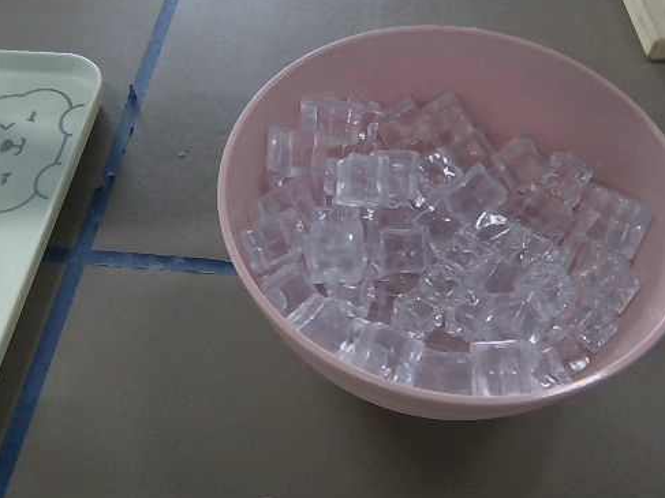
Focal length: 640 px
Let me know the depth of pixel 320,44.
0.464 metres.

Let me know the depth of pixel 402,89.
0.339 metres.

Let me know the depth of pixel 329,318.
0.259 metres.

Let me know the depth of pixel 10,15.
0.479 metres.

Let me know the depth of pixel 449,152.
0.335 metres.

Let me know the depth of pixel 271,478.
0.295 metres.

